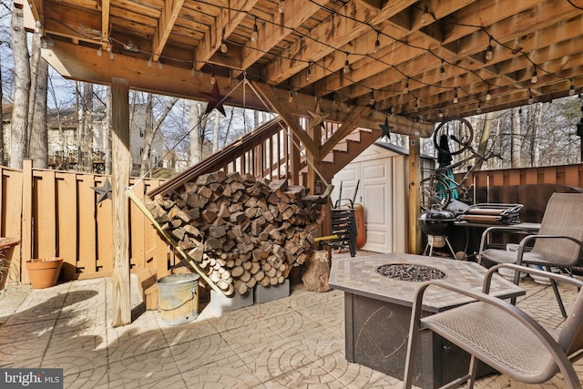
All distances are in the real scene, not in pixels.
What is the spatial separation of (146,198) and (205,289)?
1190mm

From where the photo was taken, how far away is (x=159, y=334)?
7.72 ft

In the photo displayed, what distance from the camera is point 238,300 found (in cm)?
291

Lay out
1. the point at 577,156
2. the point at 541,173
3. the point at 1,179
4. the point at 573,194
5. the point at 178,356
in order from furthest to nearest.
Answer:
1. the point at 577,156
2. the point at 541,173
3. the point at 1,179
4. the point at 573,194
5. the point at 178,356

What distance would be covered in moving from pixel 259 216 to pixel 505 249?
3670 mm

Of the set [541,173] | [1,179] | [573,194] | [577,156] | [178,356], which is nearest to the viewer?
[178,356]

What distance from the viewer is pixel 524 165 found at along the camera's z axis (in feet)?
31.3

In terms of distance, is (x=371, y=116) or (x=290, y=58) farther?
(x=371, y=116)

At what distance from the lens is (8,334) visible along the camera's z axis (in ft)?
7.77

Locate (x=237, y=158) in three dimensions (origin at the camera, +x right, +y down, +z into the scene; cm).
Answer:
(-71, -47, 366)

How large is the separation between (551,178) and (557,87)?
4.38ft

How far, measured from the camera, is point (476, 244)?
4473mm

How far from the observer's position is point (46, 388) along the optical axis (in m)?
1.71

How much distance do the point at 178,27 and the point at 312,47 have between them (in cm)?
117

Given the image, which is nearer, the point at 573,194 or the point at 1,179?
the point at 573,194

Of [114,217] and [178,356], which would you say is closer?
[178,356]

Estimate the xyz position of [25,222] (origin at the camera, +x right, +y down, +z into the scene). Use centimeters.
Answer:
(-334, 35, 353)

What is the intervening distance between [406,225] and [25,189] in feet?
18.7

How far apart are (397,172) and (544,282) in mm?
2598

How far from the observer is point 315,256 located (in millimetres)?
3402

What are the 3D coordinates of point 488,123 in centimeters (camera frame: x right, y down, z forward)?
(547, -197, 780)

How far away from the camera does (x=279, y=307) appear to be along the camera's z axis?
115 inches

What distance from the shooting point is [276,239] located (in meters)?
3.13
